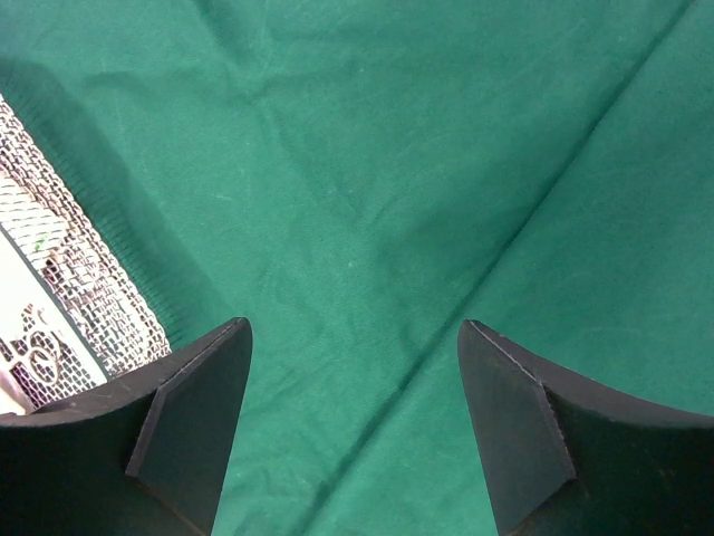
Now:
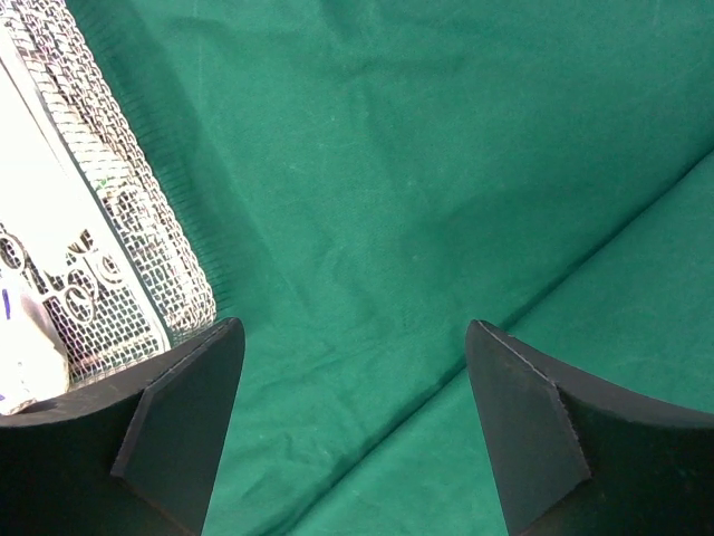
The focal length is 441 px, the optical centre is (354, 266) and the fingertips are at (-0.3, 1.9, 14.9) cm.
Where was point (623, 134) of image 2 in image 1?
[523, 104]
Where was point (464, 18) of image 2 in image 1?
[349, 25]
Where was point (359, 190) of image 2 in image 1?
[285, 207]
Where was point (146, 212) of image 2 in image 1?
[92, 265]
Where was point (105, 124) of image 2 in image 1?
[41, 188]
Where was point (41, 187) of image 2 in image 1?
out of view
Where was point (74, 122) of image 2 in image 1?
[12, 193]
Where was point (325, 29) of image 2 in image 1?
[221, 60]
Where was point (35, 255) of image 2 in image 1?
out of view
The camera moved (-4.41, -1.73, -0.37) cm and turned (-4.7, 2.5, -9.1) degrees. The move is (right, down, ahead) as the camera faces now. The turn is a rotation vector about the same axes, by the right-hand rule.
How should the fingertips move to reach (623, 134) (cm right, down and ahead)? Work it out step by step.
In image 1: (523, 104)
Lens distortion: small
With the camera's turn undone = (523, 104) rotated by (4.7, -2.5, 9.1) degrees = (533, 93)
Parallax in x = 533 - 623 = -90 px
Pixels from centre = 533 - 354 = 179 px
Depth = (focal length · move right - pixels from centre · move ahead) / parallax = (441 · (-4.41) - 179 · (-0.37)) / (-90) = (-1944.81 - (-66.23)) / (-90) = -1878.58 / (-90) = 20.9 cm
Right of the camera = (x - centre x) · depth / focal length = (623 - 354) · 20.9 / 441 = 12.7 cm
Down from the camera = (y - centre y) · depth / focal length = (134 - 266) · 20.9 / 441 = -6.3 cm
From the fingertips = (right, down, depth) - fingertips = (12.7, -6.3, 20.9) - (-0.3, 1.9, 14.9) = (13.0, -8.2, 6.0) cm
Between the fingers? no
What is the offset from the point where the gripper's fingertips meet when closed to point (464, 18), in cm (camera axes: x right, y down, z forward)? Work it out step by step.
In image 1: (349, 25)
Lens distortion: small
With the camera's turn undone = (349, 25) rotated by (4.7, -2.5, 9.1) degrees = (372, -23)
Parallax in x = 372 - 464 = -92 px
Pixels from centre = 372 - 354 = 18 px
Depth = (focal length · move right - pixels from centre · move ahead) / parallax = (441 · (-4.41) - 18 · (-0.37)) / (-92) = (-1944.81 - (-6.66)) / (-92) = -1938.15 / (-92) = 21.1 cm
Right of the camera ≈ 5.3 cm
Down from the camera ≈ -12.1 cm
From the fingertips = (right, down, depth) - fingertips = (5.3, -12.1, 21.1) - (-0.3, 1.9, 14.9) = (5.6, -14.0, 6.2) cm
Between the fingers? no
